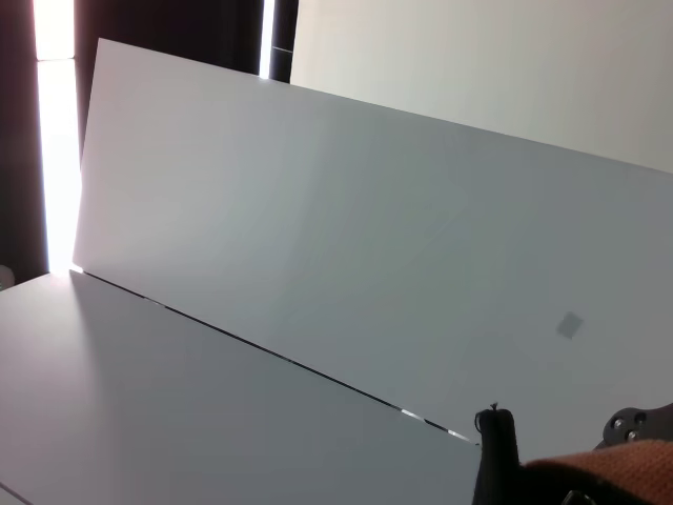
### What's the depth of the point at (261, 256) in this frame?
0.90 meters

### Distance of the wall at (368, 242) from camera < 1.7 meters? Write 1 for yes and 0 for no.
1

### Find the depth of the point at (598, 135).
1.58 meters

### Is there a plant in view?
No, there isn't.

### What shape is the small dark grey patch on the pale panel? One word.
Square

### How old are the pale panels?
The photo doesn't show how old they are, so I can't tell.

